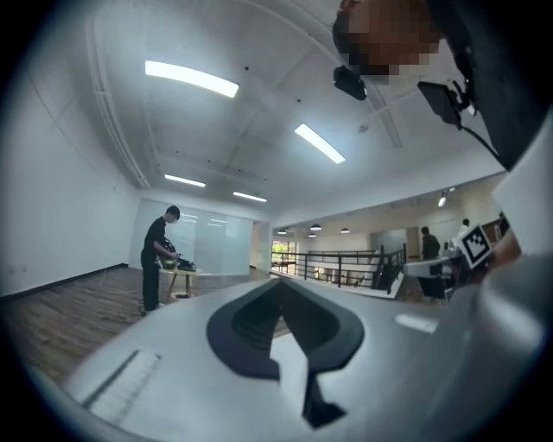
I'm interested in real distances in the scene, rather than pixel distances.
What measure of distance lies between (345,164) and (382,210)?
313.9 cm

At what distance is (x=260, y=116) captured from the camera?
208.9 cm

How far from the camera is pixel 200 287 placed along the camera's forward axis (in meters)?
2.528

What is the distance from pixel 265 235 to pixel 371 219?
453.6 cm

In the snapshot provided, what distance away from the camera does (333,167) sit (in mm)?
3478

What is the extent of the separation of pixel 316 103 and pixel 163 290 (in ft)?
14.652

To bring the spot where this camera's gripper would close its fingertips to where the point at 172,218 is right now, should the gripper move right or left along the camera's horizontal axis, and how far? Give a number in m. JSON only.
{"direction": "left", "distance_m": 1.462}

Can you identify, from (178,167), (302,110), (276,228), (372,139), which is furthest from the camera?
(276,228)

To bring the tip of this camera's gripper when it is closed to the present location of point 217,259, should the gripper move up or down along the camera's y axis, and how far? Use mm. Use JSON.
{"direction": "down", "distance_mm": 1379}

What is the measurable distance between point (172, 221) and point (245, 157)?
2.489 m

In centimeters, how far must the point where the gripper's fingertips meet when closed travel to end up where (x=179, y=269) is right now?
205.3

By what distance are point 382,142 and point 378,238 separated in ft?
13.737

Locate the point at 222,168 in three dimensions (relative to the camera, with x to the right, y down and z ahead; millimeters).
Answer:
(-1662, -1454, 3704)

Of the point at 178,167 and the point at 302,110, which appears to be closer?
the point at 302,110

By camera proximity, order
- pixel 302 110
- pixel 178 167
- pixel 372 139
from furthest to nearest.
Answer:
1. pixel 178 167
2. pixel 372 139
3. pixel 302 110

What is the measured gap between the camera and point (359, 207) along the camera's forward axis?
112.71 inches

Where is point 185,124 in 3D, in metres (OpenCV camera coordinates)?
(-1.938, -1.943, 2.092)

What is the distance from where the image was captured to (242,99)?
1.740 metres

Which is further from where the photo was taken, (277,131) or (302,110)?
(277,131)

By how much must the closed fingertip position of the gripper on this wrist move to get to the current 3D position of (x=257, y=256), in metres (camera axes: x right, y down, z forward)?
(-0.877, 1.746, 5.454)

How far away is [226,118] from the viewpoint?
210.6 centimetres

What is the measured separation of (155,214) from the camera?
306.4 centimetres

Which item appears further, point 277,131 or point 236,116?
point 277,131

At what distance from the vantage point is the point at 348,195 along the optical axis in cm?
322.8

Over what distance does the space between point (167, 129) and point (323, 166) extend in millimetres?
4078

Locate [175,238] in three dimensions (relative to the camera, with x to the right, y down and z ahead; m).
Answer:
(-3.032, 0.682, 3.328)

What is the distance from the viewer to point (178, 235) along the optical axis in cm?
339.3
